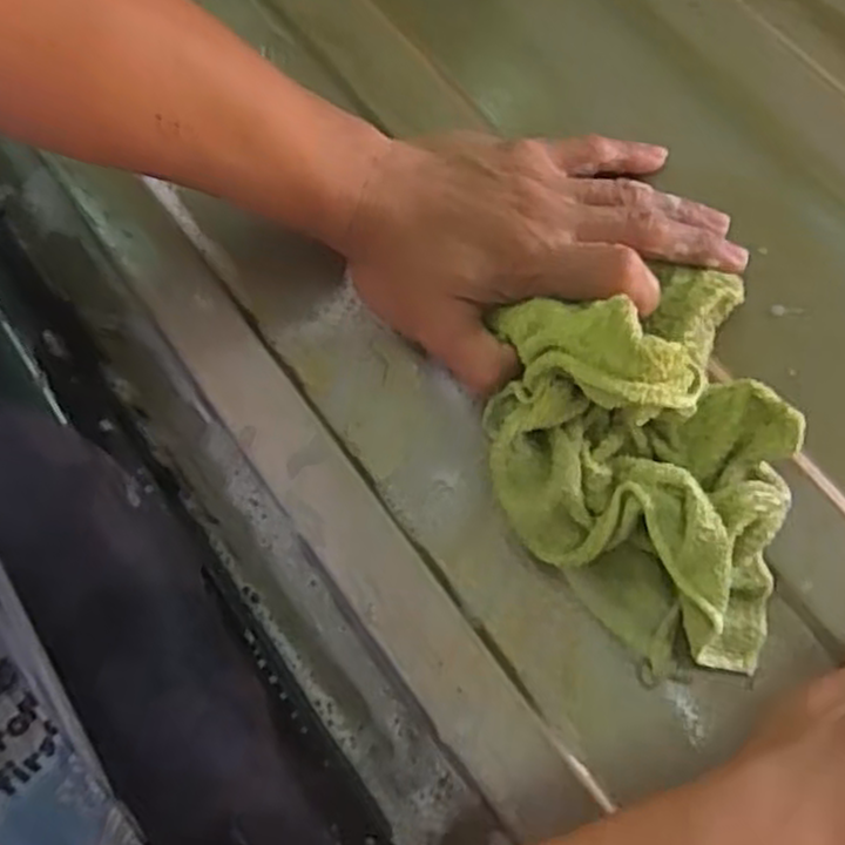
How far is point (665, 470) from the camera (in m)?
0.315
